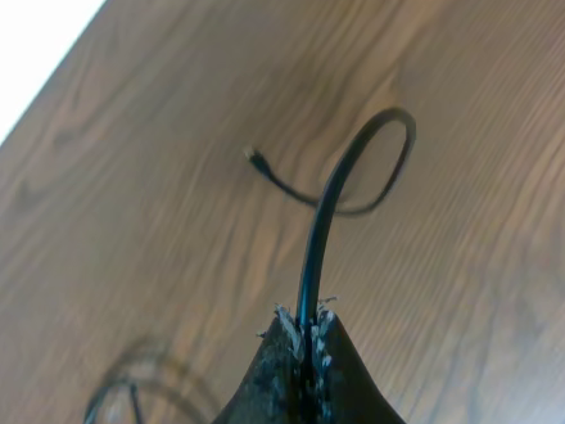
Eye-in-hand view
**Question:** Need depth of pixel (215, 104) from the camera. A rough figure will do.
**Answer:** 0.40 m

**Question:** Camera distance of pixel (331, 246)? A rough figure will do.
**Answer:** 0.33 m

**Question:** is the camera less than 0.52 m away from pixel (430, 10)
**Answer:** yes

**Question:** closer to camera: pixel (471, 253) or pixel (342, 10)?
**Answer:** pixel (471, 253)

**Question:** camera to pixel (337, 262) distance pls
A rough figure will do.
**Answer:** 0.33 m

